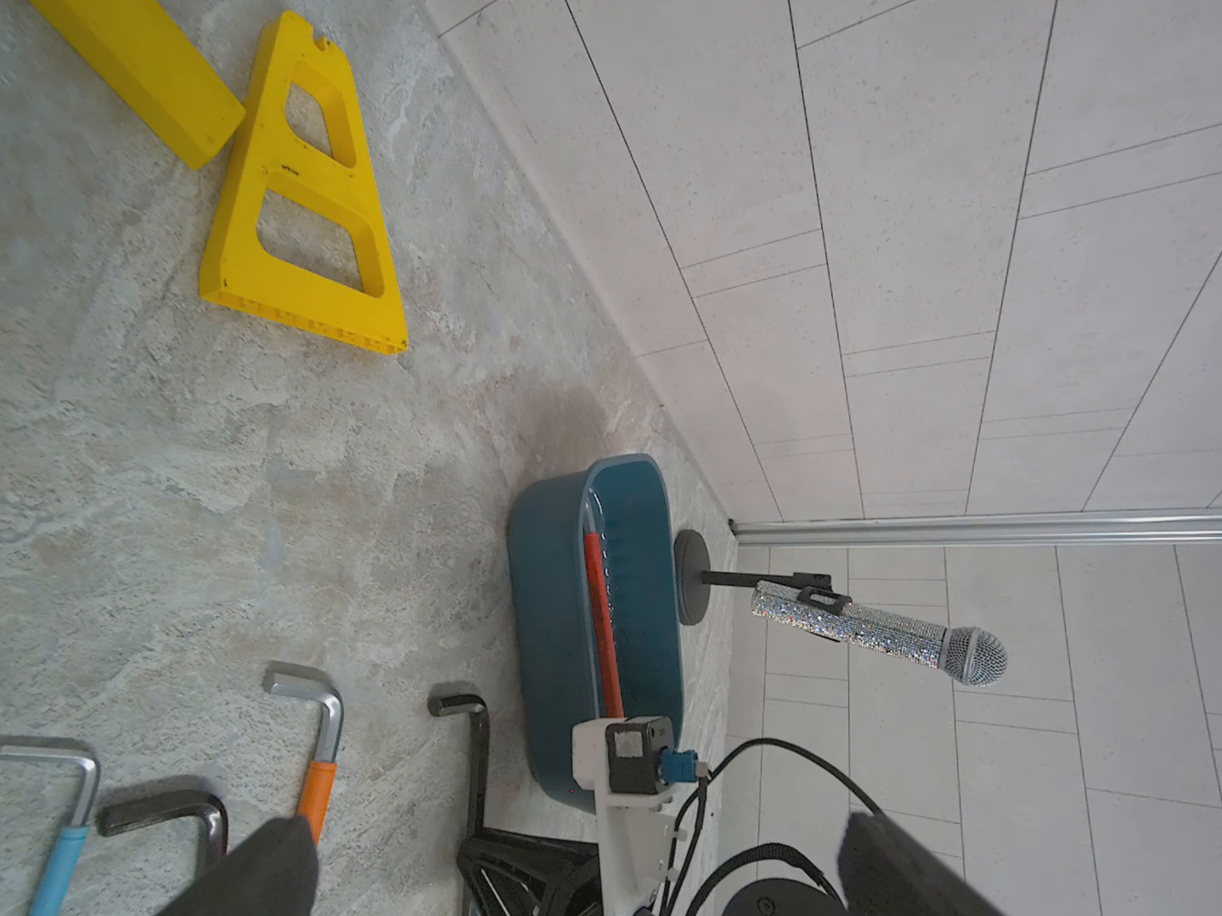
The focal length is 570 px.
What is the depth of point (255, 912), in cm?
7.6
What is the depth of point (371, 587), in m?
0.29
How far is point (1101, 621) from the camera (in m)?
0.74
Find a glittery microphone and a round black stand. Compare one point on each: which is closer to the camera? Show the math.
Glittery microphone: at (964, 650), depth ≈ 50.3 cm
Round black stand: at (692, 562), depth ≈ 69.0 cm
Compare the depths: 50.3 < 69.0
Closer to the camera: glittery microphone
